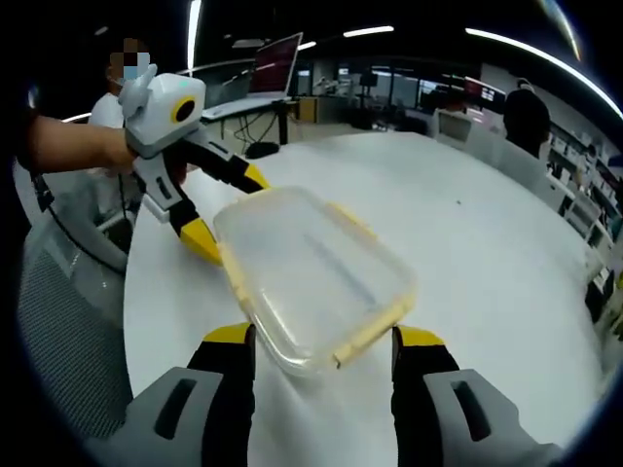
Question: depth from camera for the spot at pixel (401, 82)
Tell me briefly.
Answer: Looks like 309.9cm.

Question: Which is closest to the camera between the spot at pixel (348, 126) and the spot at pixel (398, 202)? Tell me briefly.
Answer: The nearer one is the spot at pixel (398, 202).

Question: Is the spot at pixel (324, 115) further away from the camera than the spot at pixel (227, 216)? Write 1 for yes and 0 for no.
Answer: 1

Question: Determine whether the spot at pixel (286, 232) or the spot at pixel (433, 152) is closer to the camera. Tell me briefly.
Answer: The spot at pixel (286, 232), it seems.

